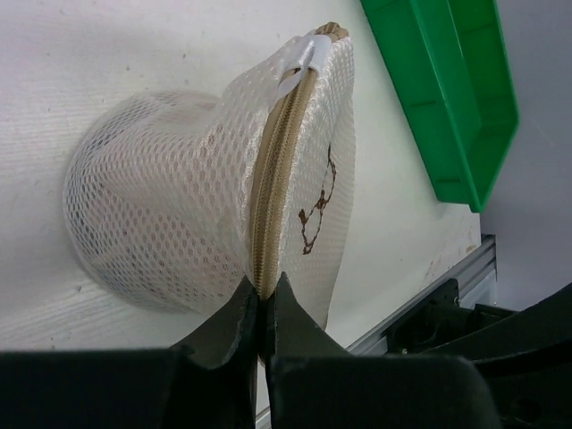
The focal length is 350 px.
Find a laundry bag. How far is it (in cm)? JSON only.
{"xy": [195, 191], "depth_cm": 13.3}
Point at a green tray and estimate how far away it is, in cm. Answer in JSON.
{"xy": [441, 46], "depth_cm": 53.3}
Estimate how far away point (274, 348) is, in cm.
7.3
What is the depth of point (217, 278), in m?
0.15
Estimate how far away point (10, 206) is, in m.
0.19
